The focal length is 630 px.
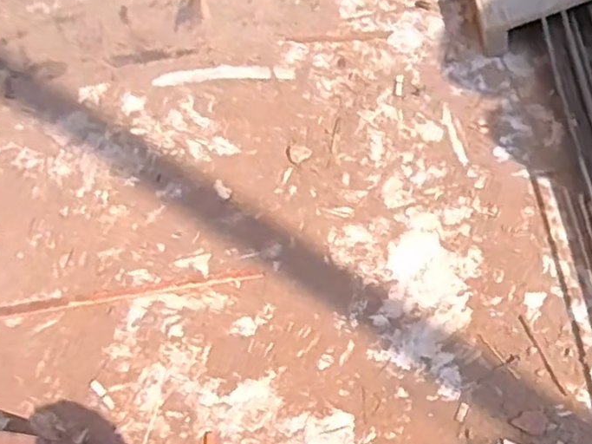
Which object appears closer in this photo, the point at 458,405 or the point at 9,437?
the point at 9,437

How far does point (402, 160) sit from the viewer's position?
106.3 centimetres

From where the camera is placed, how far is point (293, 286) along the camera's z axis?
3.144 ft

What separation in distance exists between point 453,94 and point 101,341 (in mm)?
714

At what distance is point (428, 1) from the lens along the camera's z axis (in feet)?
4.062

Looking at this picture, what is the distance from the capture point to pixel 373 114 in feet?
3.660

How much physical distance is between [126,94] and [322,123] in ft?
1.129

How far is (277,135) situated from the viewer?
1.093 m

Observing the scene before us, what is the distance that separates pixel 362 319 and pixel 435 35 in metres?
0.573

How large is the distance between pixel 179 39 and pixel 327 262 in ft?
1.696

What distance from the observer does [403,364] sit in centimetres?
89.1

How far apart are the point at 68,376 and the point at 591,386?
753 mm

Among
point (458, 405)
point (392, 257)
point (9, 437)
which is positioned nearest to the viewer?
point (9, 437)

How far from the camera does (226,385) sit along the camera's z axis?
0.882m

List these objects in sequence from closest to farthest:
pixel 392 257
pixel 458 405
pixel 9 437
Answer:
pixel 9 437, pixel 458 405, pixel 392 257

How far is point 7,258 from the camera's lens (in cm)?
99.6

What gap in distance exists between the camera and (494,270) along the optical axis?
0.960 metres

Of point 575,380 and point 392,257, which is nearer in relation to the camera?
point 575,380

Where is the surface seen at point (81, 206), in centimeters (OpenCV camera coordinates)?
(-33.6, -1.7, 103.9)

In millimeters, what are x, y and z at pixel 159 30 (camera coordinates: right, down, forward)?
(-238, -332, 1218)

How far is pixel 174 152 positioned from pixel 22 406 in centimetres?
46.0

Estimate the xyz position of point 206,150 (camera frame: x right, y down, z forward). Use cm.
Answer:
(-14.3, -11.0, 108.5)
